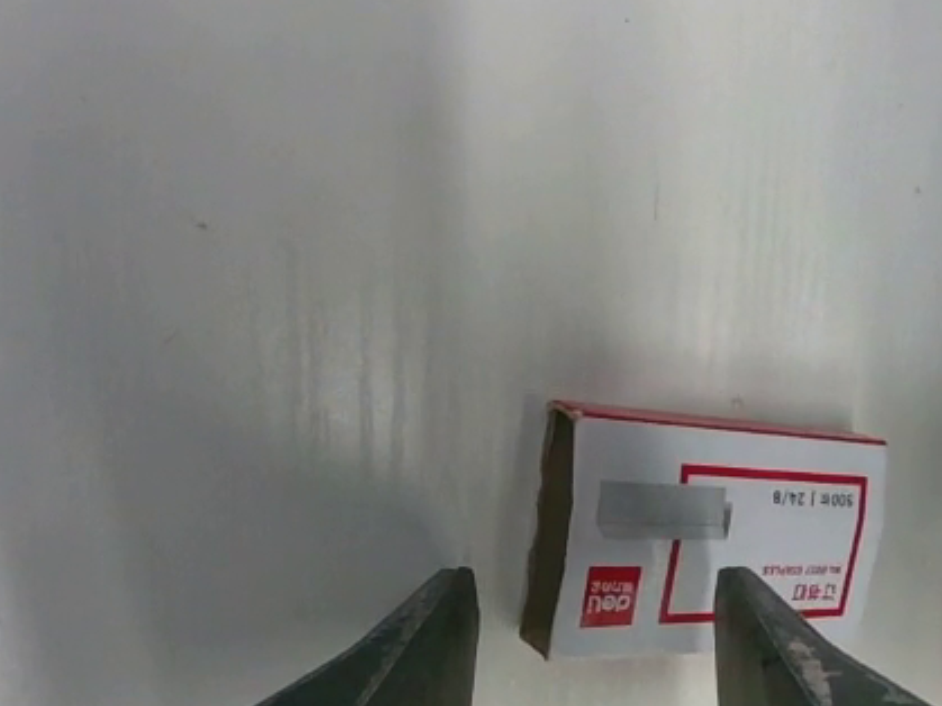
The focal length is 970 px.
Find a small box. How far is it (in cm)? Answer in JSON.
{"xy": [684, 495], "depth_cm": 16.1}
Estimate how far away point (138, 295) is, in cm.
12.1
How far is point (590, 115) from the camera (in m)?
0.151
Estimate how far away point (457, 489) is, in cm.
14.9
